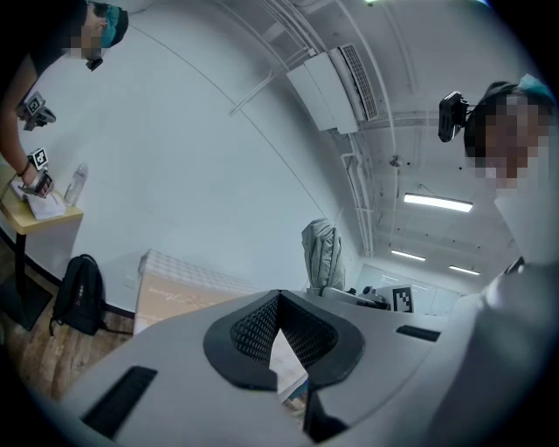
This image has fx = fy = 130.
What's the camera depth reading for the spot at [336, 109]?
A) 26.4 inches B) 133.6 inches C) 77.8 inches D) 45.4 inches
D) 45.4 inches
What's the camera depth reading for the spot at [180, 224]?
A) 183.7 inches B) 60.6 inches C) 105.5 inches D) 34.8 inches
D) 34.8 inches
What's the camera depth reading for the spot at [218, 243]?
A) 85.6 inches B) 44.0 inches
B) 44.0 inches
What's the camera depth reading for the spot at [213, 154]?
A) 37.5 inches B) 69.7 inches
A) 37.5 inches
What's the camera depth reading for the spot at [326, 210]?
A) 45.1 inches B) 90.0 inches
B) 90.0 inches
